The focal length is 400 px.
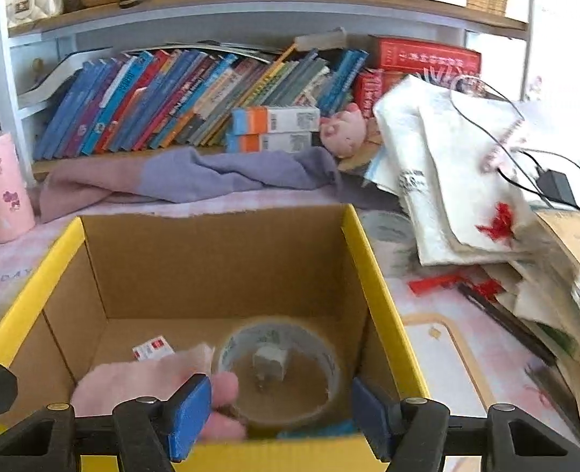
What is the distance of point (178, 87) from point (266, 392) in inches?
22.00

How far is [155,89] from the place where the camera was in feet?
2.156

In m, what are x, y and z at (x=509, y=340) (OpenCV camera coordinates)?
(0.218, 0.097, 0.345)

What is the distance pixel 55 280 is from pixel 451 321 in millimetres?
354

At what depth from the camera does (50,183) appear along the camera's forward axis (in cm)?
57.7

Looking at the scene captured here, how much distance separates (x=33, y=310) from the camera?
223 millimetres

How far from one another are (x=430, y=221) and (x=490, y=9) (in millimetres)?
466

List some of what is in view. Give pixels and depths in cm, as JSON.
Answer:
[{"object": "cardboard box", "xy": [217, 262], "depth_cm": 33.5}]

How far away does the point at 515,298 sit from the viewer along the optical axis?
1.238 feet

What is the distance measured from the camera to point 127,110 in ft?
2.186

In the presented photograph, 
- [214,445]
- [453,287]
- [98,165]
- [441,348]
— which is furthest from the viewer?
[98,165]

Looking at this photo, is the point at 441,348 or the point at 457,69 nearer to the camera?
the point at 441,348

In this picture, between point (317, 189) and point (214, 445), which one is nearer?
point (214, 445)

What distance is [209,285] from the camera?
34.7 centimetres

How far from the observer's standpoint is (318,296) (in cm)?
35.7

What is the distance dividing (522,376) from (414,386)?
213mm

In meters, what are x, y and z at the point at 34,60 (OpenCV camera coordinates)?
(-0.508, -0.377, 0.645)

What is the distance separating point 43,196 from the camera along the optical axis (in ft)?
1.808
